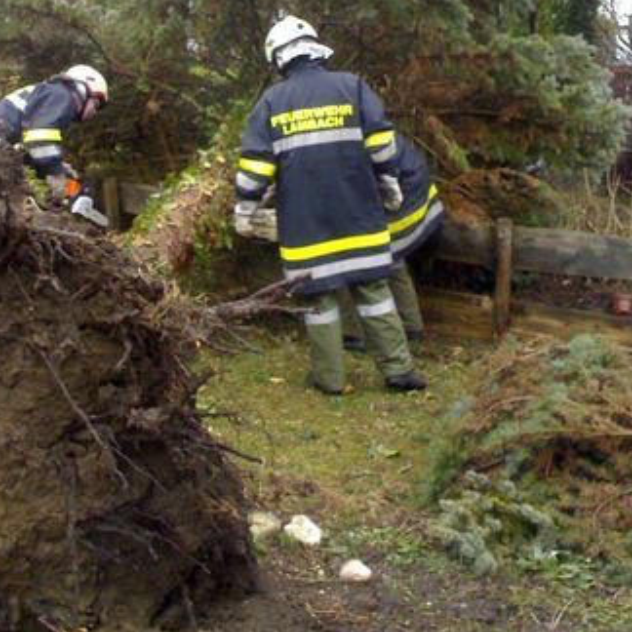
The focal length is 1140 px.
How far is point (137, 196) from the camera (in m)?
8.391
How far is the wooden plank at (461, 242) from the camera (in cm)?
699.2
